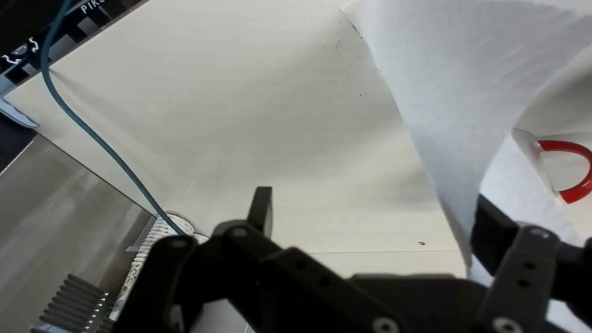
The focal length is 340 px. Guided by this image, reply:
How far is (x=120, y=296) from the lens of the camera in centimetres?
69.2

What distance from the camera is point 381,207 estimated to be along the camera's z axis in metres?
0.582

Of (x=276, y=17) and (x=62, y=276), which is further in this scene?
(x=62, y=276)

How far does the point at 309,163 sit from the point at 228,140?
13.2 centimetres

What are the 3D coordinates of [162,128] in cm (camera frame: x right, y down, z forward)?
(-22.2, -6.5, 55.1)

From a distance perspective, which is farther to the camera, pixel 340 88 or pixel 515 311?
pixel 340 88

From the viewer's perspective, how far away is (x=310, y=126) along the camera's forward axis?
0.470 metres

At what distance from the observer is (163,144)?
1.932 ft

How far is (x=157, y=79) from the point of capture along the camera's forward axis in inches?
18.35

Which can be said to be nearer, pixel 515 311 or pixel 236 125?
pixel 515 311

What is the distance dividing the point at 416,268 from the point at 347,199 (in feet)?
0.756

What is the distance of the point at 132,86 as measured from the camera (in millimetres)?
490

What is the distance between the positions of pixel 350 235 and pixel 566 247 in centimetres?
58.0

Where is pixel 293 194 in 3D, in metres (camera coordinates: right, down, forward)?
(-0.009, 0.048, 0.614)

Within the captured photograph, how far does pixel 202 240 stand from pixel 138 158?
299 millimetres

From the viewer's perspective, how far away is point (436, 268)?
0.660 metres

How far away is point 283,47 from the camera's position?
38.1cm

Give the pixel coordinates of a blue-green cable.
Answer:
(106, 146)

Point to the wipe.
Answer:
(453, 93)
